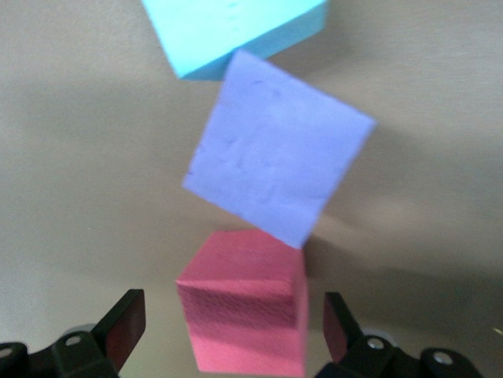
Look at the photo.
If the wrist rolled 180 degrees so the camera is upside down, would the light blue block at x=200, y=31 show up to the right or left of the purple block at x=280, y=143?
Right
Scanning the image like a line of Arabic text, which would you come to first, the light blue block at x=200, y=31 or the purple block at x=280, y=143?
The purple block
